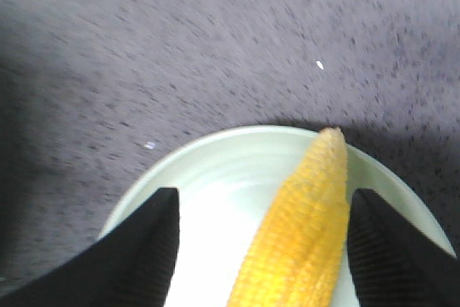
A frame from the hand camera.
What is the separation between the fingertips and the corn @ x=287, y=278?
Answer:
Roughly 93mm
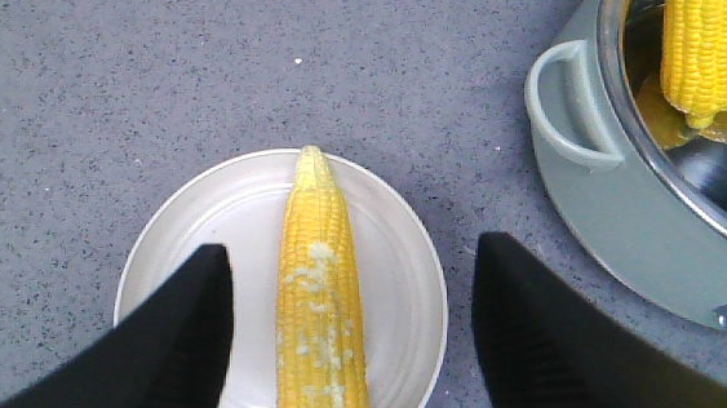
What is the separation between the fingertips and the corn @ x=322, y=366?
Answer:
Roughly 244mm
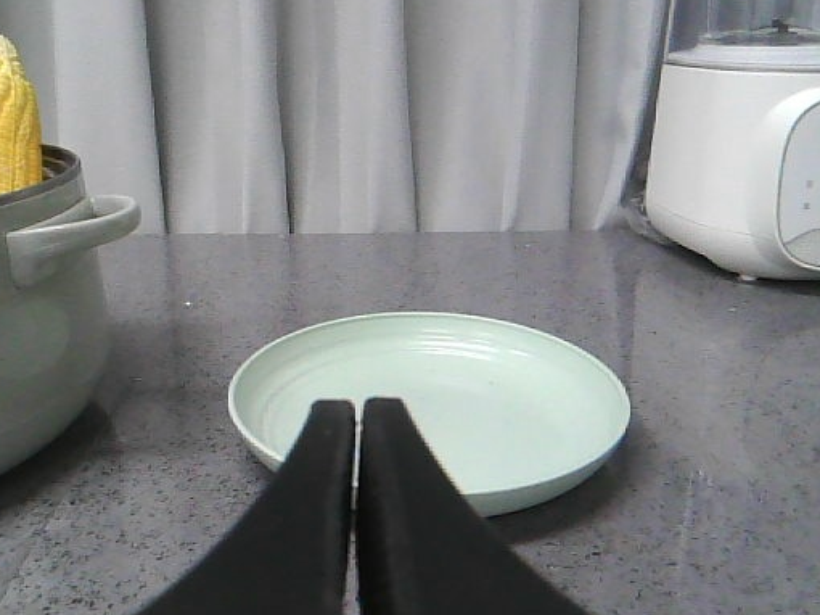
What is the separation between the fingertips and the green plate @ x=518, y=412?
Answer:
Roughly 313mm
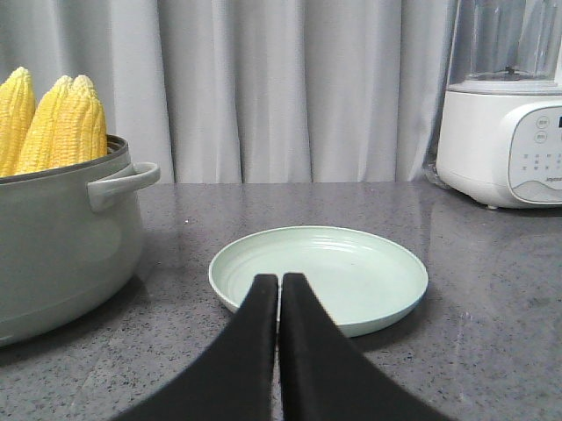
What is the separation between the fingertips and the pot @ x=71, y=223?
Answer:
Roughly 258mm
